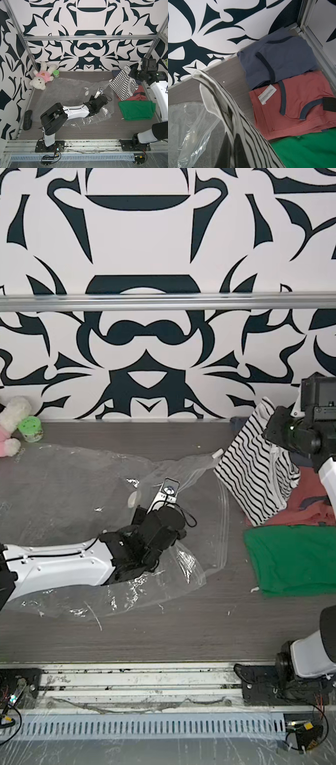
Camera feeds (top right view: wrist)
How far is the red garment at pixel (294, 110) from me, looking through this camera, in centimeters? 36.1 centimeters.
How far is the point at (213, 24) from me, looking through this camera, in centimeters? 35.3 centimeters.
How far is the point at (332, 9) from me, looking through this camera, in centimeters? 37.5 centimeters.
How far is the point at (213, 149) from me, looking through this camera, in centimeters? 39.6 centimeters.
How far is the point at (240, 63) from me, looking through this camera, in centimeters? 50.3 centimeters.
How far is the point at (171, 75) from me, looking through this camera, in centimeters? 49.1 centimeters.
